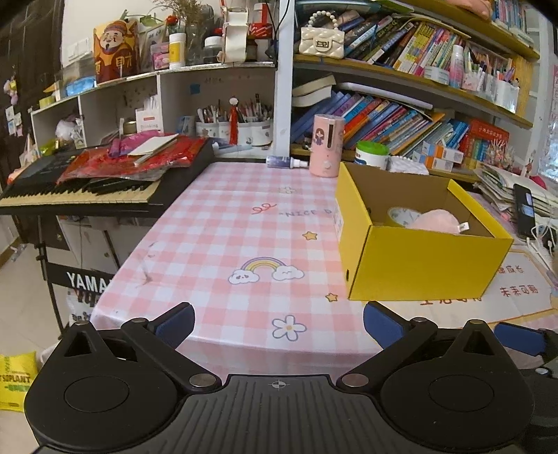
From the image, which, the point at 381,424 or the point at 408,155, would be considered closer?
the point at 381,424

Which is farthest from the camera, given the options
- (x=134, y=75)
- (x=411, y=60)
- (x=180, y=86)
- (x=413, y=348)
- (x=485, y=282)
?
(x=180, y=86)

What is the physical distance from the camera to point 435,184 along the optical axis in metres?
0.445

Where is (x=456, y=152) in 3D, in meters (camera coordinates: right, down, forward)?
(0.602, -0.305, 0.705)

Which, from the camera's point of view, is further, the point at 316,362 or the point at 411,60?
the point at 411,60

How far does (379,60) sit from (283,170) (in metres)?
0.483

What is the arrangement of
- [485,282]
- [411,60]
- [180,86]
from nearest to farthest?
[485,282]
[411,60]
[180,86]

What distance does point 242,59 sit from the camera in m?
0.555

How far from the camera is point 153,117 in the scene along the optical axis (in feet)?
2.551

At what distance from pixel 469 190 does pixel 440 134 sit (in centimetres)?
23.0

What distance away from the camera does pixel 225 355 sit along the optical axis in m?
0.284

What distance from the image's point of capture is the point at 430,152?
28.36 inches

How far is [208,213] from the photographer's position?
0.508 meters

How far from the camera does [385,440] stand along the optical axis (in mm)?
38

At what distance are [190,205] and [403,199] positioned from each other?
441mm

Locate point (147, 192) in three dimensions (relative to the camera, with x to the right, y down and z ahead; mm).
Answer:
(-315, -116, 555)

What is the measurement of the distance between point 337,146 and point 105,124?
0.997m

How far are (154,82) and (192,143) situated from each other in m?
0.515

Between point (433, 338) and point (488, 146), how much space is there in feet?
3.385

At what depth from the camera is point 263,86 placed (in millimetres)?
871

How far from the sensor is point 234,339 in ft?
0.926

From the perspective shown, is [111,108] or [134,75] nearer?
[134,75]

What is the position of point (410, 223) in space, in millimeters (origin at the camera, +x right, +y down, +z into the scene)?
(266, -37, 485)
